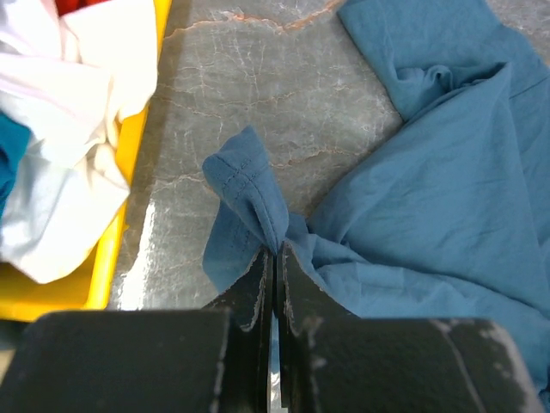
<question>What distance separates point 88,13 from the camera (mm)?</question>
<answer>About 203mm.</answer>
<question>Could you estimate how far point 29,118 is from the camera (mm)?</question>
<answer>194mm from the camera.</answer>
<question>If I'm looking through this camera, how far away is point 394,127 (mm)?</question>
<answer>About 333mm from the camera.</answer>
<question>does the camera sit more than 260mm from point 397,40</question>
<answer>Yes.</answer>
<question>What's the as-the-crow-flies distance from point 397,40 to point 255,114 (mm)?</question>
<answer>It's about 159mm.</answer>
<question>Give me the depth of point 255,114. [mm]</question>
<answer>Approximately 298mm.</answer>
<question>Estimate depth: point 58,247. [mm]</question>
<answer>About 213mm.</answer>
